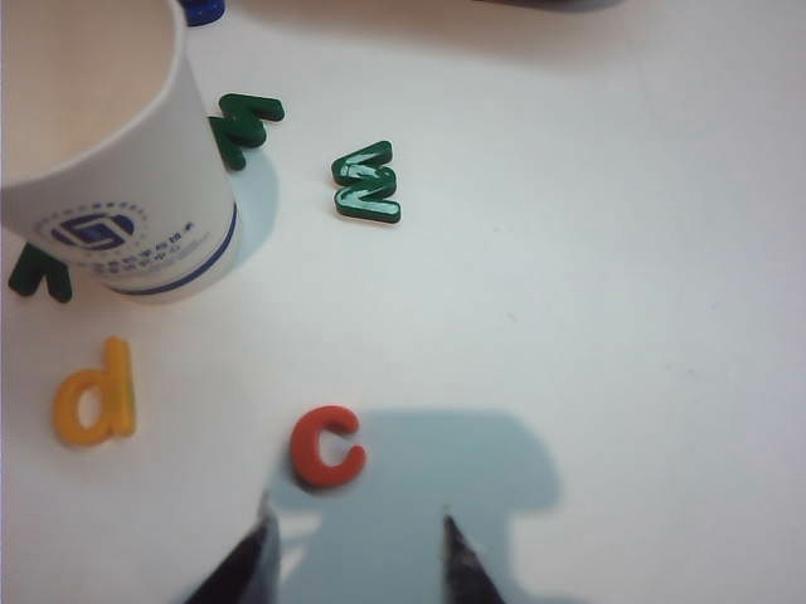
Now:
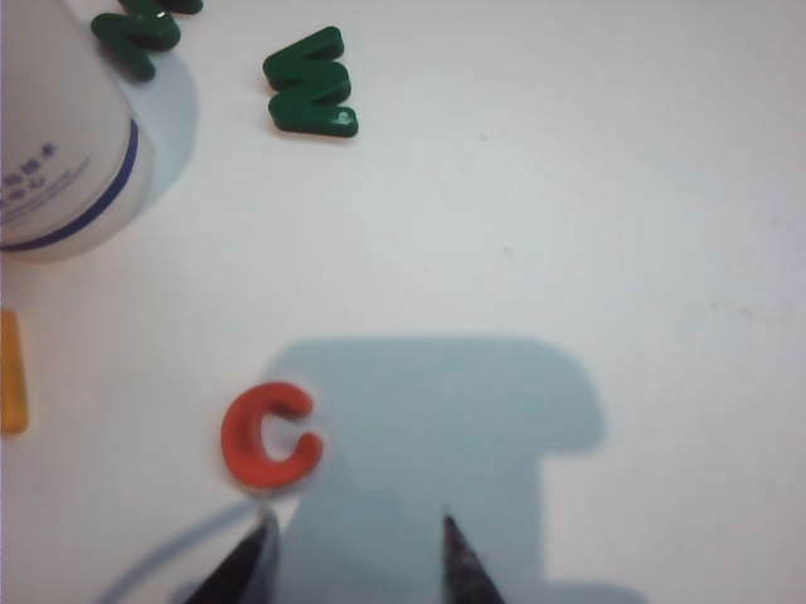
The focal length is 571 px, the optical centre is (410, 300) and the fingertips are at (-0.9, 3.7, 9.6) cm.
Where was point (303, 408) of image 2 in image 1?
[353, 427]
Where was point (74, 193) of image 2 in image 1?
[195, 255]
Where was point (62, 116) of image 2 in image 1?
[201, 203]
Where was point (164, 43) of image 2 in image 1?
[254, 142]
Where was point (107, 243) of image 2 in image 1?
[205, 292]
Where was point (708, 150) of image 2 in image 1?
[666, 244]
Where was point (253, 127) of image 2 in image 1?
[320, 212]
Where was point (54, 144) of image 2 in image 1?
[193, 222]
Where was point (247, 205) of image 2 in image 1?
[313, 271]
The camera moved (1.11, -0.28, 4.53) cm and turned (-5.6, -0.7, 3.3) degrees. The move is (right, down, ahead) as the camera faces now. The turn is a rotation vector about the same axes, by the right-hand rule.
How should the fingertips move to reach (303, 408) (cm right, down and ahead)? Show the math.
In image 1: (353, 427)
Lens distortion: small
Without the rotation = (353, 427) rotated by (5.6, 0.7, -3.3) degrees = (367, 372)
Shift in x = 367 − 303 = 64 px
Pixels from centre = 367 − 410 = -43 px
Depth = (focal length × move right − pixels from centre × move ahead) / shift = (571 × 1.11 − (-43) × 4.53) / 64 = (633.81 − (-194.79)) / 64 = 828.6 / 64 = 12.9 cm
Right of the camera = (x − centre x) × depth / focal length = (303 − 410) × 12.9 / 571 = -2.4 cm
Down from the camera = (y − centre y) × depth / focal length = (408 − 300) × 12.9 / 571 = 2.4 cm
Offset = (right, down, depth) − fingertips = (-2.4, 2.4, 12.9) − (-0.9, 3.7, 9.6) = (-1.5, -1.3, 3.3) cm
Is that point where the fingertips would close? no
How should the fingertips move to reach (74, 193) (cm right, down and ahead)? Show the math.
In image 1: (195, 255)
Lens distortion: small
Without the rotation = (195, 255) rotated by (5.6, 0.7, -3.3) degrees = (197, 211)
Shift in x = 197 − 74 = 123 px
Pixels from centre = 197 − 410 = -213 px
Depth = (focal length × move right − pixels from centre × move ahead) / shift = (571 × 1.11 − (-213) × 4.53) / 123 = (633.81 − (-964.89)) / 123 = 1598.7 / 123 = 13.0 cm
Right of the camera = (x − centre x) × depth / focal length = (74 − 410) × 13.0 / 571 = -7.6 cm
Down from the camera = (y − centre y) × depth / focal length = (193 − 300) × 13.0 / 571 = -2.4 cm
Offset = (right, down, depth) − fingertips = (-7.6, -2.4, 13.0) − (-0.9, 3.7, 9.6) = (-6.7, -6.1, 3.4) cm
Is that point where the fingertips would close? no
